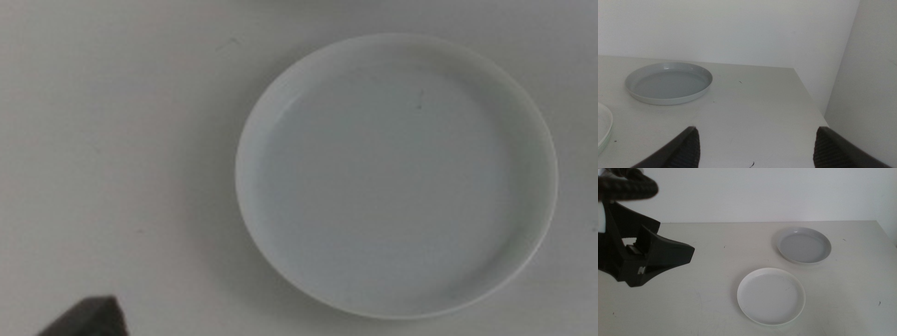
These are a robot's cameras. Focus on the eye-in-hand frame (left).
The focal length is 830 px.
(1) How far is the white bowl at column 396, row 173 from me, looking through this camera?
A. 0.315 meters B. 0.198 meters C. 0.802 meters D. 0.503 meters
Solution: D. 0.503 meters
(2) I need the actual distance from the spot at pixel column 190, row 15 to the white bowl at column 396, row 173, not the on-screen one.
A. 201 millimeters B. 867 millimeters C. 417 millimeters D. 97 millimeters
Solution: A. 201 millimeters
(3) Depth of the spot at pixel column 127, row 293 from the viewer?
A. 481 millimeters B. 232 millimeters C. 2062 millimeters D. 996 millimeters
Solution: A. 481 millimeters
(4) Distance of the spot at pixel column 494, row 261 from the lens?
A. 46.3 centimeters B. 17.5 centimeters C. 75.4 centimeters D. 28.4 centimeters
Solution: A. 46.3 centimeters
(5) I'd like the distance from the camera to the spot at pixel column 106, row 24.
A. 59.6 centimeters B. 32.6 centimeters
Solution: A. 59.6 centimeters
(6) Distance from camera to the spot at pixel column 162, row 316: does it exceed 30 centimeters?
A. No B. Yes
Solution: B. Yes
